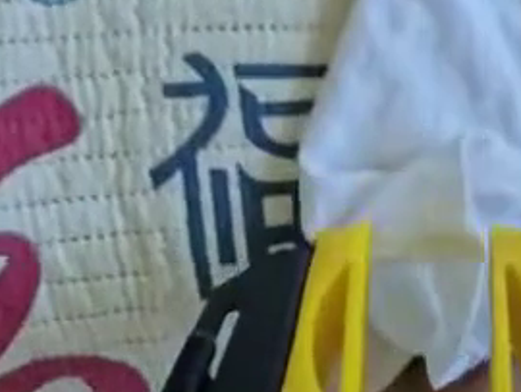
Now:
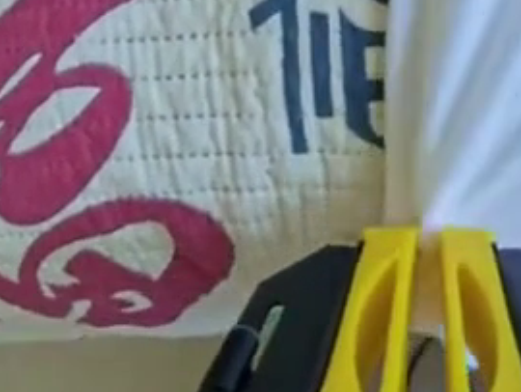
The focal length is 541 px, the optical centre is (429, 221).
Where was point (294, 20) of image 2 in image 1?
[195, 177]
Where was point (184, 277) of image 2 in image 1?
out of view
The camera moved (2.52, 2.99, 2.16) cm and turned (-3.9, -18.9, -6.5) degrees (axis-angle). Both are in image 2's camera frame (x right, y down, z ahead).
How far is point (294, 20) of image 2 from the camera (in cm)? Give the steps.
In image 1: (195, 177)
Lens distortion: too large to triangulate
Depth ~ 15.4 cm
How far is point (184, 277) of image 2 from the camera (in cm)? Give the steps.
In image 1: out of view, so can't triangulate
Depth ~ 18.6 cm
